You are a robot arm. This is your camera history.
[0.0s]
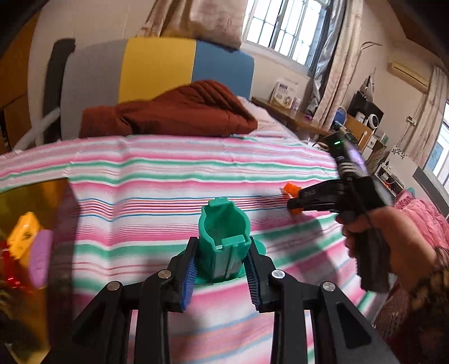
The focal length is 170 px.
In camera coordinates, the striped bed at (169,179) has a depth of 271 mm.
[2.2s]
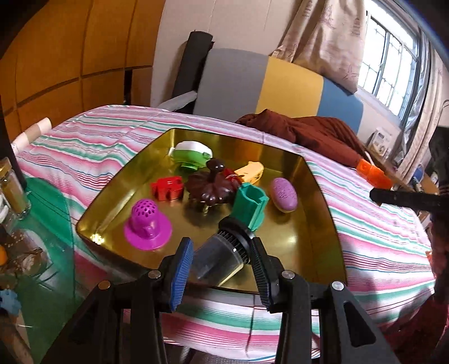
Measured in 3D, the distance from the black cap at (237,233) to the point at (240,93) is 965 mm.
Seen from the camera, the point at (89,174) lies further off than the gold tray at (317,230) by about 33 mm.
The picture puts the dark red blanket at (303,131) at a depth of 503 mm.
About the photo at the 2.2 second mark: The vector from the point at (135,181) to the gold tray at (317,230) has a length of 265 mm.
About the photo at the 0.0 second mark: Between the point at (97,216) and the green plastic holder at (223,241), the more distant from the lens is the point at (97,216).
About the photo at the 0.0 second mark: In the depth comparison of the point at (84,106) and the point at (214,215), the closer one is the point at (214,215).
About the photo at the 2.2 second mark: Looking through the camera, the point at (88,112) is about 481 mm away.
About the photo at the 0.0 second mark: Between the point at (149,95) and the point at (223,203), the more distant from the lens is the point at (149,95).
